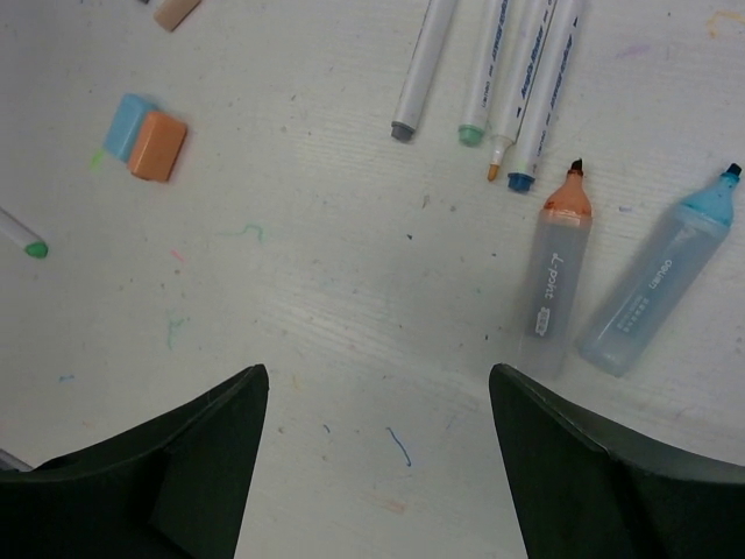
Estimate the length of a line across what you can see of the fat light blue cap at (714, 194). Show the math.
True size ≈ 2.1 cm
Endpoints: (705, 215), (725, 171)
Apparent size = √((725 - 705)² + (215 - 171)²) = 48 px
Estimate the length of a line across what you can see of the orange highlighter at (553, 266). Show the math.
True size ≈ 2.3 cm
Endpoints: (530, 262), (579, 272)
Apparent size = √((579 - 530)² + (272 - 262)²) = 50 px
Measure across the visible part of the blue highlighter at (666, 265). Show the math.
True size ≈ 2.3 cm
Endpoints: (645, 250), (691, 283)
Apparent size = √((691 - 645)² + (283 - 250)²) = 57 px
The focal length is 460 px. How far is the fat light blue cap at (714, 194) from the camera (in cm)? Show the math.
Depth = focal length · true size / apparent size = 460 · 2.1 / 48 = 20.1 cm
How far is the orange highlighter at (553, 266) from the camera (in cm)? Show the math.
Depth = focal length · true size / apparent size = 460 · 2.3 / 50 = 21.2 cm
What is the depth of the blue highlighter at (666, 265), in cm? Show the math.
Depth = focal length · true size / apparent size = 460 · 2.3 / 57 = 18.6 cm
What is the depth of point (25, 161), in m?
0.340
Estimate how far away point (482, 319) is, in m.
0.235
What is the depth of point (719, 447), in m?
0.203
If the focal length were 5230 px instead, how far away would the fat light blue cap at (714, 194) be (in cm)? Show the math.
Depth = focal length · true size / apparent size = 5230 · 2.1 / 48 = 228.8 cm
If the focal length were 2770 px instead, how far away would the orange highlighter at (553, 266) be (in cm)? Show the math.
Depth = focal length · true size / apparent size = 2770 · 2.3 / 50 = 127.4 cm
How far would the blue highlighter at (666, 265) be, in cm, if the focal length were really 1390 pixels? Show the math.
Depth = focal length · true size / apparent size = 1390 · 2.3 / 57 = 56.1 cm
